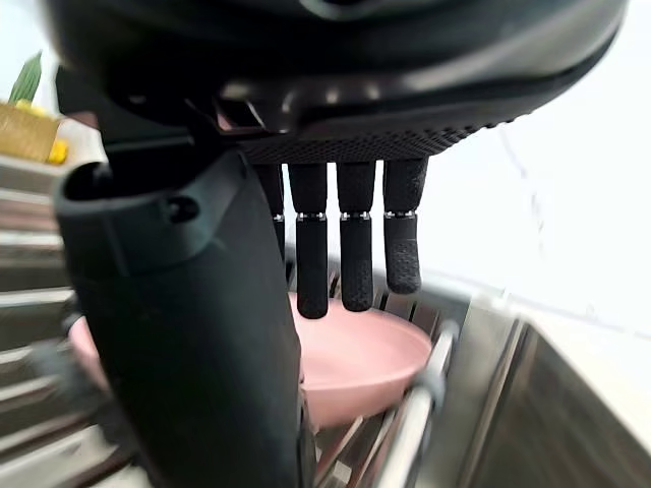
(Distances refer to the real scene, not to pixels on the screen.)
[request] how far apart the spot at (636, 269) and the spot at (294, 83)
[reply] 44.3 centimeters.
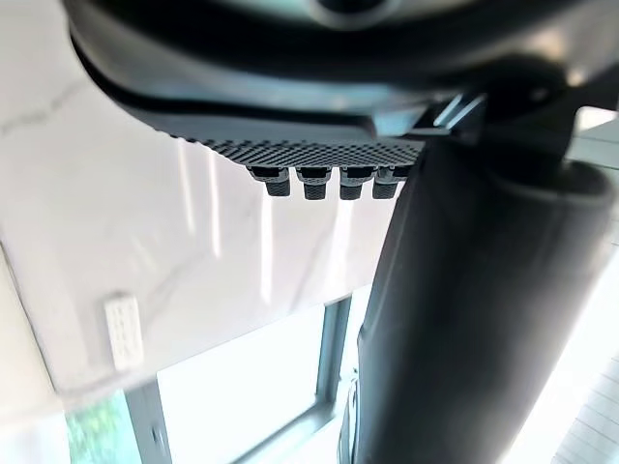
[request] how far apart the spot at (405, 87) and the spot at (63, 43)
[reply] 80.5 centimeters.
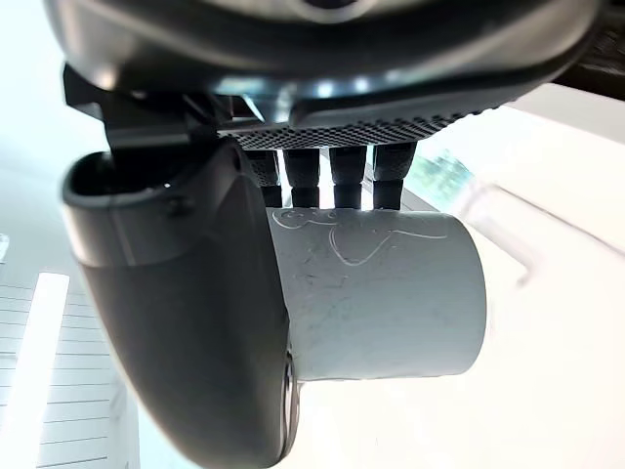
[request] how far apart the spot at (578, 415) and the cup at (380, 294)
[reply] 89.6 centimeters.
